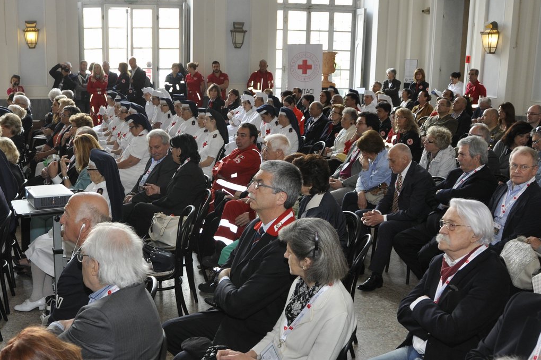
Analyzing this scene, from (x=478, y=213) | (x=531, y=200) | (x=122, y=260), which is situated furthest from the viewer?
(x=531, y=200)

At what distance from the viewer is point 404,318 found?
10.2 feet

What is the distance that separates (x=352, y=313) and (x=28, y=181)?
5.89 metres

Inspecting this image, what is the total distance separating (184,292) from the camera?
541 centimetres

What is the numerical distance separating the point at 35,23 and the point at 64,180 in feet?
32.9

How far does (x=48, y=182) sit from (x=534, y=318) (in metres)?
5.60

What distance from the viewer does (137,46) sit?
1669 centimetres

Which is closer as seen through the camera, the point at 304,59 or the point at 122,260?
the point at 122,260

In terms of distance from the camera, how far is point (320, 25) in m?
18.2

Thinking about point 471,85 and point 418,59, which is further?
point 418,59

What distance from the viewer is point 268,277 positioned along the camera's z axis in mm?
3106

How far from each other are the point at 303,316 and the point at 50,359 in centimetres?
120

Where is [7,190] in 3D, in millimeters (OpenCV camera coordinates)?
(-2326, 89, 5580)

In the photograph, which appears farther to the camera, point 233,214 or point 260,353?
point 233,214

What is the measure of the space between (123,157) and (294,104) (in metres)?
4.26

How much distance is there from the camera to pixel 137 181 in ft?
23.5

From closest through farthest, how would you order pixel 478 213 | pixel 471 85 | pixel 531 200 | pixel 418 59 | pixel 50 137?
pixel 478 213
pixel 531 200
pixel 50 137
pixel 471 85
pixel 418 59

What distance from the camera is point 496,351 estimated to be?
2.67 m

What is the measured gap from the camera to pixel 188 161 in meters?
5.81

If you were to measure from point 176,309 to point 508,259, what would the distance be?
2432mm

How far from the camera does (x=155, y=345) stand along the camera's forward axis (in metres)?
2.50

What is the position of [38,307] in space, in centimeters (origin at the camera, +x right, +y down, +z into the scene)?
(-180, 99, 487)

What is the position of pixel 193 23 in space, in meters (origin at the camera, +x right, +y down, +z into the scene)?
(-1.91, -3.89, 16.19)
